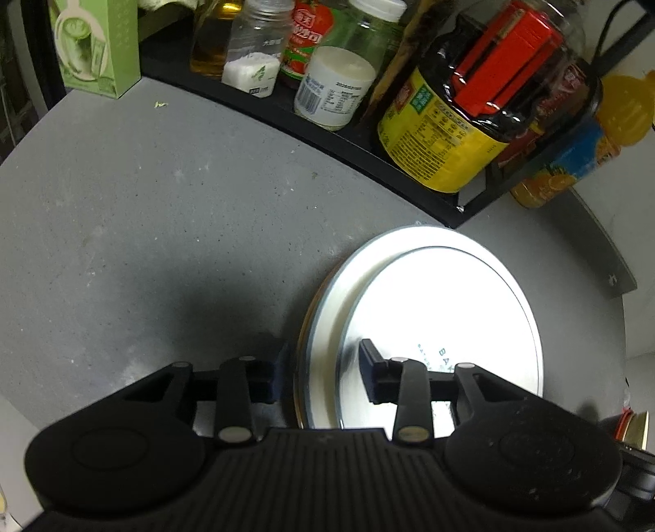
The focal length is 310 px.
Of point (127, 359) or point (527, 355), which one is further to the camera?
point (527, 355)

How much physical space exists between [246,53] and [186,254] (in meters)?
0.16

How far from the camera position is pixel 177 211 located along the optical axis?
186 millimetres

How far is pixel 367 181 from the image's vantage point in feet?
0.81

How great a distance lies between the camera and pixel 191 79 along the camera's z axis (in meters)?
0.21

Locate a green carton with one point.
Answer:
[98,44]

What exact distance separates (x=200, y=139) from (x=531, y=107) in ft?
0.83

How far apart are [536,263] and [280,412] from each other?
0.33 metres

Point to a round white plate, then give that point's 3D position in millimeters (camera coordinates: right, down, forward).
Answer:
(446, 310), at (82, 27, 194)

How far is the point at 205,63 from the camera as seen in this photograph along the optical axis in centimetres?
21.0

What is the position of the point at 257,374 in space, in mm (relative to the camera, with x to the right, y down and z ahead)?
(-24, 36, 101)

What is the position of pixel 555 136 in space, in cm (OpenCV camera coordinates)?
(15.5, -9.0, 14.6)

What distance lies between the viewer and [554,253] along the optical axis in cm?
33.8

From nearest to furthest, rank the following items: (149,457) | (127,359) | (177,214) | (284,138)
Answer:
(149,457)
(127,359)
(177,214)
(284,138)

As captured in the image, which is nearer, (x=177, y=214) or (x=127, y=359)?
(x=127, y=359)

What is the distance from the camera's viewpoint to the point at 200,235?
0.612 feet

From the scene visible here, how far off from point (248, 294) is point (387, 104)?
20.5 centimetres

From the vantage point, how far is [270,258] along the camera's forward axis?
198 mm

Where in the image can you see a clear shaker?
(254, 61)

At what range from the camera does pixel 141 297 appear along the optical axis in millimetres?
161
